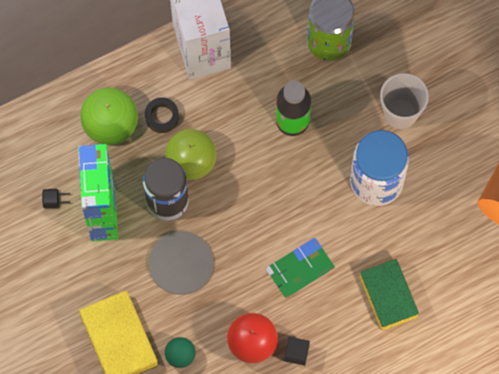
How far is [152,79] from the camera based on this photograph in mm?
3104

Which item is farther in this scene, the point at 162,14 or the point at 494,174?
the point at 162,14

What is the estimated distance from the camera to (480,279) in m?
3.015

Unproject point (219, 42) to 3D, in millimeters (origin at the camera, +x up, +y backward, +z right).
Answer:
(207, -2993, -43)

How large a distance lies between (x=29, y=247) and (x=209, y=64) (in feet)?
1.228

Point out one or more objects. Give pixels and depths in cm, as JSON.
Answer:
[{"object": "sponge", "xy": [118, 336], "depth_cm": 296.1}]

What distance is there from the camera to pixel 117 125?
9.880ft

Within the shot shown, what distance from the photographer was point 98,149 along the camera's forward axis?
9.472 ft

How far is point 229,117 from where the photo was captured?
3.087 m

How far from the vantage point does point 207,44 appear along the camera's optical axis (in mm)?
2985

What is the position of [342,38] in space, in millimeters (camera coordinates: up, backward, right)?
(215, -3029, 135)

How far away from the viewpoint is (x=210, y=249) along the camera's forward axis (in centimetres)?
302.4

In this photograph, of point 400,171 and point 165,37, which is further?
point 165,37

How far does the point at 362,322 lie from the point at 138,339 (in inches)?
12.69

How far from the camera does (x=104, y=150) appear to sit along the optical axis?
2.886 meters

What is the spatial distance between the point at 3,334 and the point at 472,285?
0.675 meters

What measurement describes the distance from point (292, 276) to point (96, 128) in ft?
1.162

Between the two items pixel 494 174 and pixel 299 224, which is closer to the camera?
pixel 494 174
